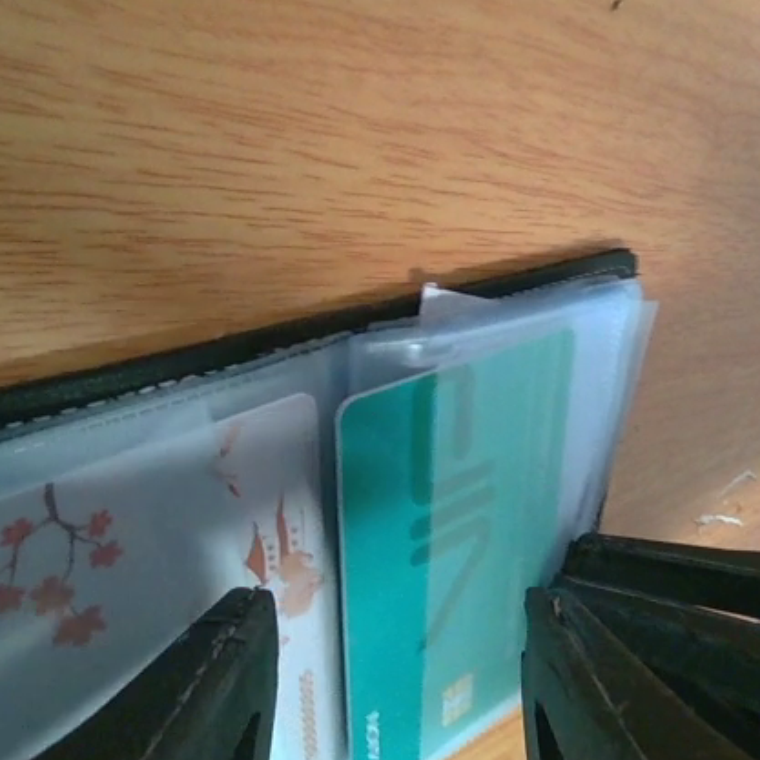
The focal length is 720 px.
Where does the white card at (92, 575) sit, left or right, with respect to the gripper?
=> left
